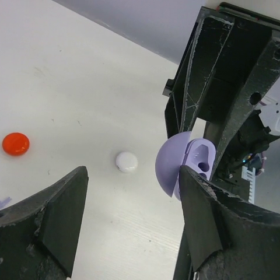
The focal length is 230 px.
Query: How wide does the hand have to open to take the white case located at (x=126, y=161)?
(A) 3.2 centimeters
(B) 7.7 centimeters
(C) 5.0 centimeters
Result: C
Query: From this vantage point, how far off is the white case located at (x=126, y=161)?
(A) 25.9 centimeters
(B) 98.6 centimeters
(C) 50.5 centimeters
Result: C
